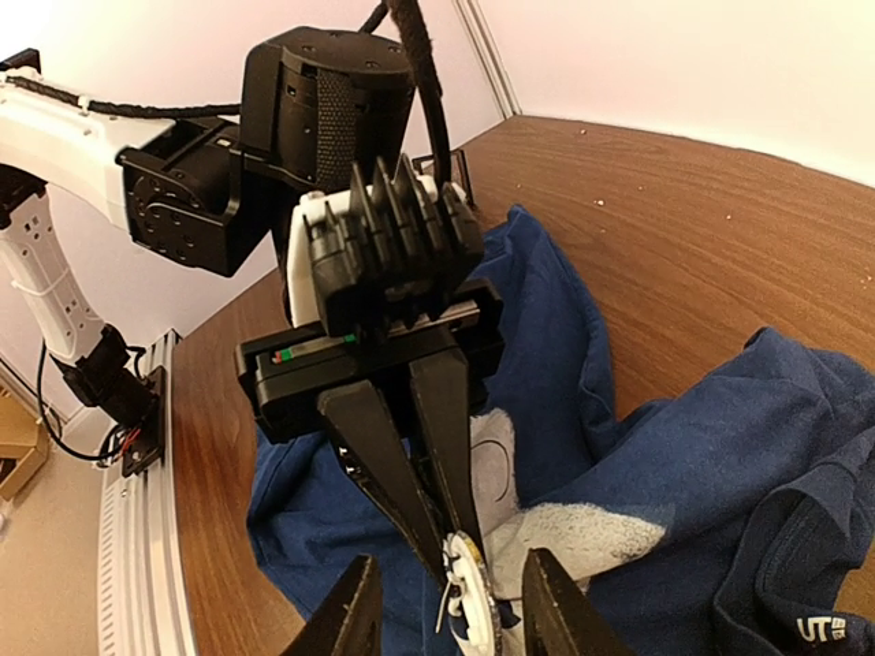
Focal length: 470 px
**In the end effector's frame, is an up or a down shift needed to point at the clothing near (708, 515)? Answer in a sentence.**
In gripper coordinates, pointing straight at the clothing near (708, 515) requires the gripper to move down.

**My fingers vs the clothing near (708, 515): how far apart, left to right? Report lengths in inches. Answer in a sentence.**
The lateral offset of the clothing near (708, 515) from the gripper fingertips is 4.0 inches to the right.

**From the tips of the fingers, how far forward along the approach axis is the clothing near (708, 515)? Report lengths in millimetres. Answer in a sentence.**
The axial distance from the jaws to the clothing near (708, 515) is 45 millimetres.

